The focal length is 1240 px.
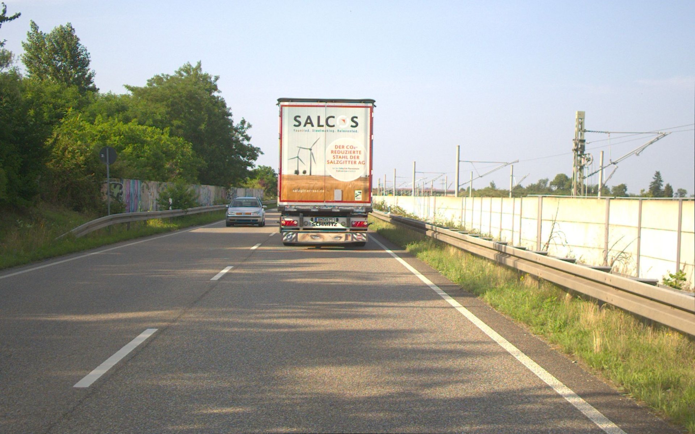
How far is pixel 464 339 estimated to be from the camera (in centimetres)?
1309

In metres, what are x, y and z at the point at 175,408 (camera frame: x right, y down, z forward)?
(-1.21, 1.39, 8.83)

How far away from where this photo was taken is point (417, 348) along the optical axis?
40.8ft

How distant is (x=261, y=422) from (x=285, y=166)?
24134 millimetres

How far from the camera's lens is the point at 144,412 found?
8.59m

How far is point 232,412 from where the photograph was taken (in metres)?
8.70

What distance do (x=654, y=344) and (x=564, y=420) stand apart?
319 centimetres

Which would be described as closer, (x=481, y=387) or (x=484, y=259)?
(x=481, y=387)

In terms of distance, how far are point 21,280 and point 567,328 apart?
36.7 feet

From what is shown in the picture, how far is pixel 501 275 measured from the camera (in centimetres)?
2127

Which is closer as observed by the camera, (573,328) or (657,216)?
(573,328)

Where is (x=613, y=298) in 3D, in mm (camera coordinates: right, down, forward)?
(2767, 878, 12772)

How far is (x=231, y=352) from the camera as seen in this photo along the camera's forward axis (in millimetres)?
11899

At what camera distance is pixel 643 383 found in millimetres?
9598

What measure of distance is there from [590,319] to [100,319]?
572 cm

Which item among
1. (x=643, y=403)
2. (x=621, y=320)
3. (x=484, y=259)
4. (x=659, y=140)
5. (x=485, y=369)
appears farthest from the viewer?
(x=659, y=140)

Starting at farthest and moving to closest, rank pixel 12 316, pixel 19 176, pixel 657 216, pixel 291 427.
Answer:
pixel 657 216 > pixel 19 176 > pixel 12 316 > pixel 291 427

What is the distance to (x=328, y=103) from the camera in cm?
3243

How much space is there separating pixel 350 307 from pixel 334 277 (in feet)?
19.0

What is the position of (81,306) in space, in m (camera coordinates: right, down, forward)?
(-3.47, 1.23, 16.32)

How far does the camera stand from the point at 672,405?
8727 mm

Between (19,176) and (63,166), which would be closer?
(19,176)

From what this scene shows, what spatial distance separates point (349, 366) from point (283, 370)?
0.71m
